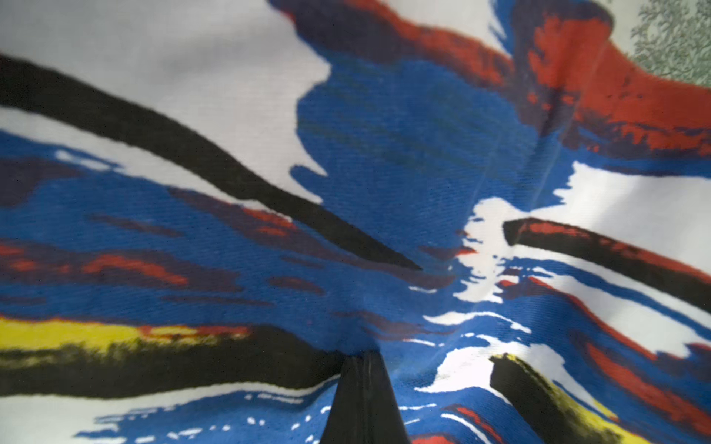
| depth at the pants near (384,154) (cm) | 7.2 |
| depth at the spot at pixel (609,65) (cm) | 8.6 |
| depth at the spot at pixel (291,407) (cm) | 9.8 |
